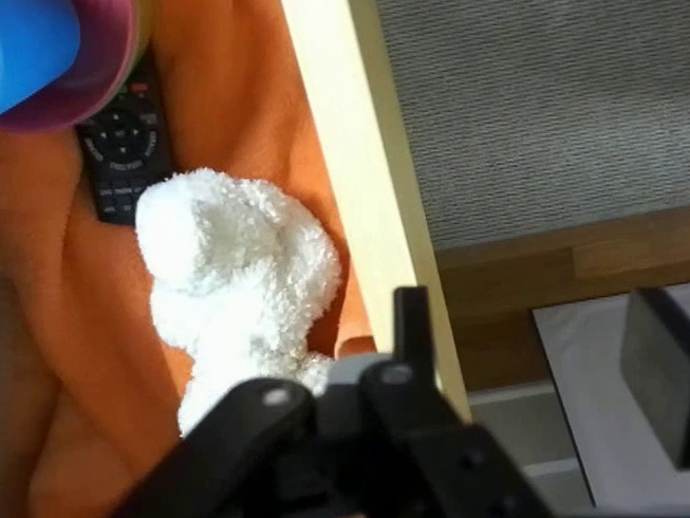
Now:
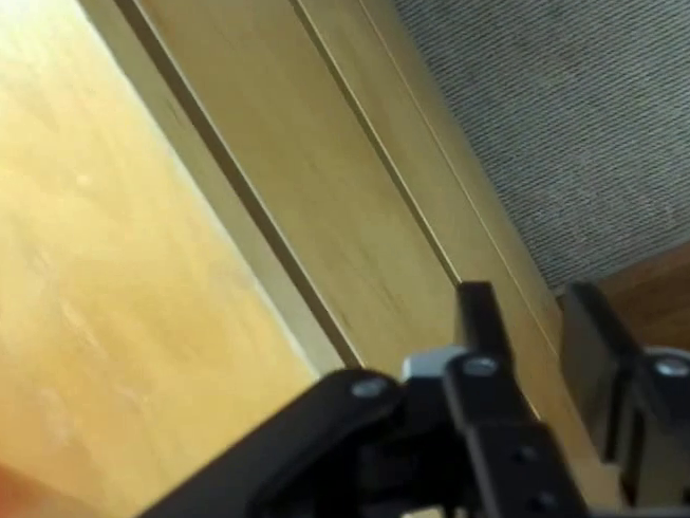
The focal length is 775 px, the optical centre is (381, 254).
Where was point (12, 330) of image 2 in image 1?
out of view
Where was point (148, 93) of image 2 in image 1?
out of view
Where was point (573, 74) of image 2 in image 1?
hidden
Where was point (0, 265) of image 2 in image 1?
out of view
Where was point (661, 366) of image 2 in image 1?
on the gripper
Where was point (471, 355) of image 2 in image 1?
on the gripper
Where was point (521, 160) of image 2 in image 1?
hidden
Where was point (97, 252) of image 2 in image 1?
out of view
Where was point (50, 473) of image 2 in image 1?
out of view
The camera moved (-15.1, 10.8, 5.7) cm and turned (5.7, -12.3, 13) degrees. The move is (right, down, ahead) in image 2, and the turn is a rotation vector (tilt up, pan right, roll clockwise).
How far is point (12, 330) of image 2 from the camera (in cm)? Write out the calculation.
In image 1: out of view, so can't triangulate
Depth ≈ 27.0 cm
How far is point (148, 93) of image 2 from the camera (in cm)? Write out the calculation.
In image 1: out of view, so can't triangulate
Depth ≈ 24.0 cm
